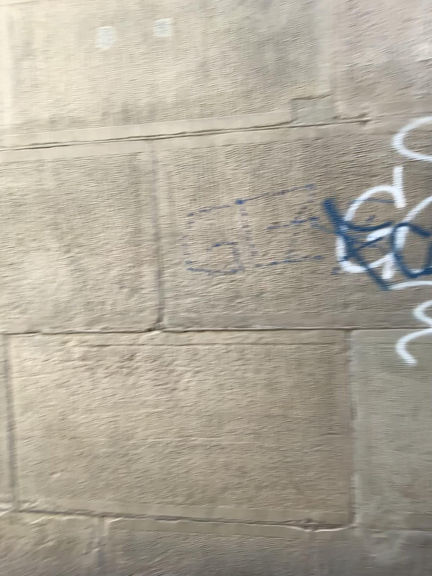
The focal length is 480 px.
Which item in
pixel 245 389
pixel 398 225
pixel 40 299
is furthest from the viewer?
pixel 40 299

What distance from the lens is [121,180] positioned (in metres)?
2.25

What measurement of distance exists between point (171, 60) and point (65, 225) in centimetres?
91

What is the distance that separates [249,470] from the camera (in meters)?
2.23

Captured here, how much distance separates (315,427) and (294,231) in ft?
2.91

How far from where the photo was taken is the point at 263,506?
2.23m

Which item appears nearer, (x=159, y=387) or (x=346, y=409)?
(x=346, y=409)

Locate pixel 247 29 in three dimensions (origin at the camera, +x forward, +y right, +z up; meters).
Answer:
(2.12, 0.14, 1.13)

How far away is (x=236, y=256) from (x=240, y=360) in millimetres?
476

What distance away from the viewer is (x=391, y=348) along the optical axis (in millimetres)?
2092

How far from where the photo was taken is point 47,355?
2373 millimetres

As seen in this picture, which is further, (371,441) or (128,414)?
(128,414)

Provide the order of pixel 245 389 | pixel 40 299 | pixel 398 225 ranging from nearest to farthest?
pixel 398 225, pixel 245 389, pixel 40 299

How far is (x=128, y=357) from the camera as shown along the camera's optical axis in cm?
231

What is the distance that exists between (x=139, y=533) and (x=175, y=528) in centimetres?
19

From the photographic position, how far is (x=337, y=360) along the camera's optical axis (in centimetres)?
213

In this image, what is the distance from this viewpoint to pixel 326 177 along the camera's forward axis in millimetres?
2102

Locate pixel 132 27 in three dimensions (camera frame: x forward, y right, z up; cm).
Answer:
(220, -39, 119)

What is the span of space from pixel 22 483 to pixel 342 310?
71.1 inches

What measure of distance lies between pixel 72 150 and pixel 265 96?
0.94 metres

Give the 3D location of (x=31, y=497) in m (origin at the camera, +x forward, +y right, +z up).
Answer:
(2.43, -0.94, -1.07)

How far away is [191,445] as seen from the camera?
2.27 m

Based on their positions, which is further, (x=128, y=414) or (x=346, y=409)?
(x=128, y=414)
